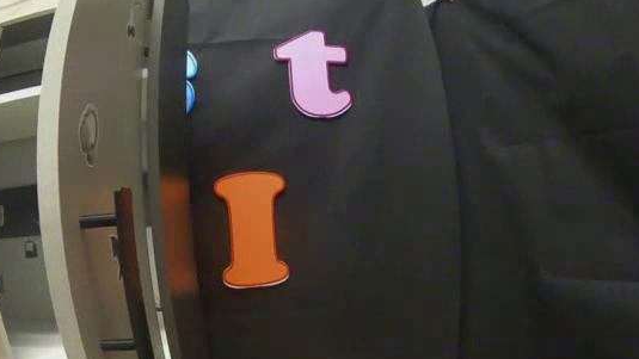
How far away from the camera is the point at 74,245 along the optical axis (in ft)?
0.368

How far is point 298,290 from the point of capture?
0.470 meters

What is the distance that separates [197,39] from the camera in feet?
1.499

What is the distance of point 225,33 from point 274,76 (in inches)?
3.81

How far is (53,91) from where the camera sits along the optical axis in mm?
106

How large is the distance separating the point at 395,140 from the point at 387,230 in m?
0.142

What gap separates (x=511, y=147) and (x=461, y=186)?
0.107 metres

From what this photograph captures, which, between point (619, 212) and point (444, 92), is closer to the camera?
point (619, 212)

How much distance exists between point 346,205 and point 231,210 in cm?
15.0

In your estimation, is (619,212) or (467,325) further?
(467,325)

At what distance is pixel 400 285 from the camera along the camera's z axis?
505mm

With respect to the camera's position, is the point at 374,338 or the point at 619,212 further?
the point at 374,338

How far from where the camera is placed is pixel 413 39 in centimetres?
55.0

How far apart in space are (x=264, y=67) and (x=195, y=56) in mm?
91

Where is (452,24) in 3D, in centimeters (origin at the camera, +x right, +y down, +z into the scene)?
(21.3, -29.1, 54.7)

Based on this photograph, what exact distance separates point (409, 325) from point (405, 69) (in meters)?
0.423

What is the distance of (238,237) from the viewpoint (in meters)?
0.453

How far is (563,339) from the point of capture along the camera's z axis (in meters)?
0.382

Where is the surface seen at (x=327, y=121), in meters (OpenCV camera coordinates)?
(0.012, -0.089, 0.504)

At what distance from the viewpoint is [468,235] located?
0.529 metres

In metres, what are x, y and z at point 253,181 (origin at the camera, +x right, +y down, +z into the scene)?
(-0.080, 0.002, 0.467)
